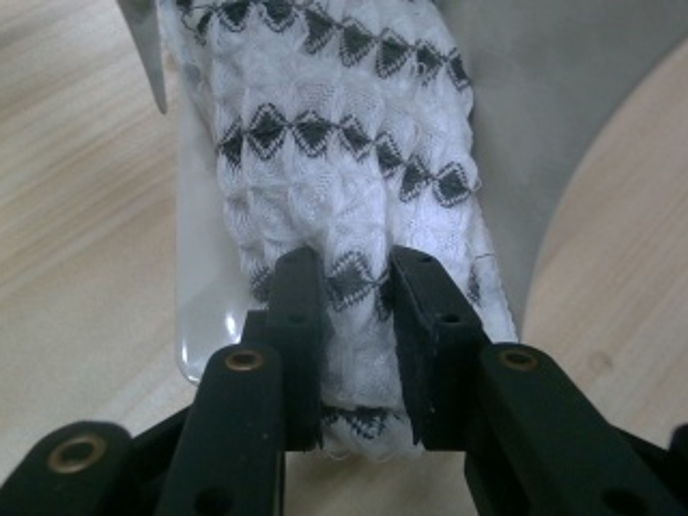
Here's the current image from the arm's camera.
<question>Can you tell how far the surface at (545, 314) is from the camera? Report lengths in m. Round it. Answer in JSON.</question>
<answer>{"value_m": 0.13}</answer>
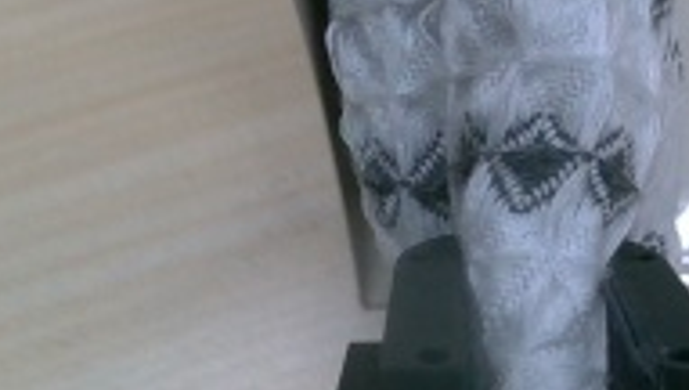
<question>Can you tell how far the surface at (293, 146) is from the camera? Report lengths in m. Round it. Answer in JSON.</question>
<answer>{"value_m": 0.15}</answer>
